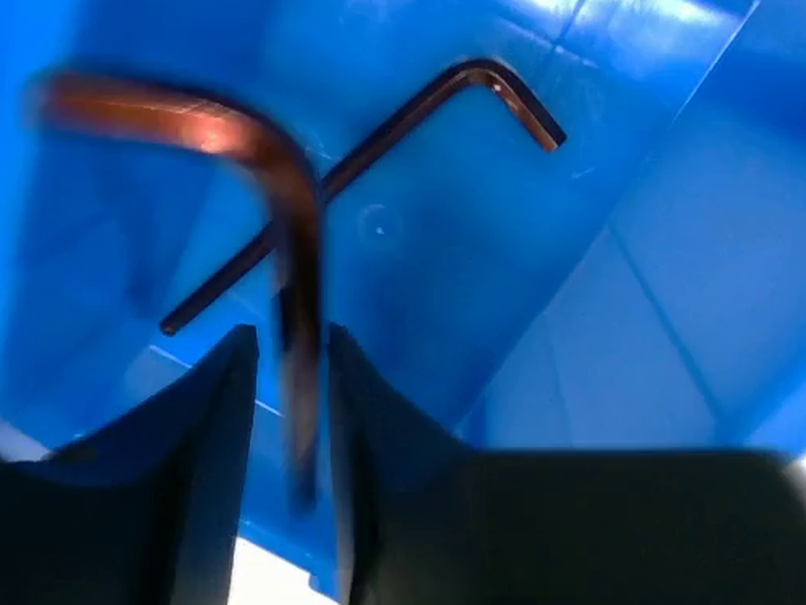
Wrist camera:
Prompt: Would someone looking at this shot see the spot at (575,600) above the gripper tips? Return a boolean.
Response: False.

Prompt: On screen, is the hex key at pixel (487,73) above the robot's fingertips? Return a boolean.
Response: True.

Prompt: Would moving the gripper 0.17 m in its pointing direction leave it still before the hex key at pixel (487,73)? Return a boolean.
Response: False

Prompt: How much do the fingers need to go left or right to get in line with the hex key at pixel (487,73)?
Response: Right 5.6 cm.

